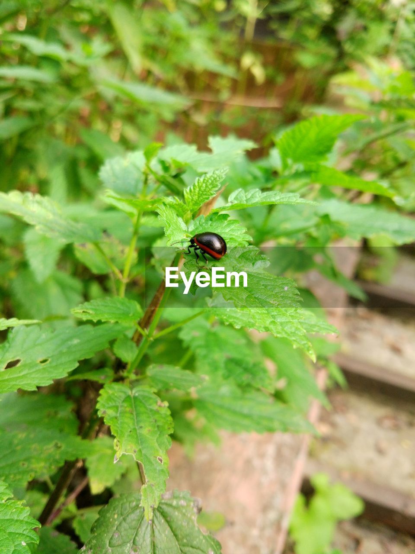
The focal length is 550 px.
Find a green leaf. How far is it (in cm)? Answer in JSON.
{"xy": [140, 433], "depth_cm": 11.6}
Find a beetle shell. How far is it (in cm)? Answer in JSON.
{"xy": [210, 243], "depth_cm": 11.3}
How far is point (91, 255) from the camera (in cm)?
16.9
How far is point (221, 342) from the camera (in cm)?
16.6
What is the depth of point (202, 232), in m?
0.114
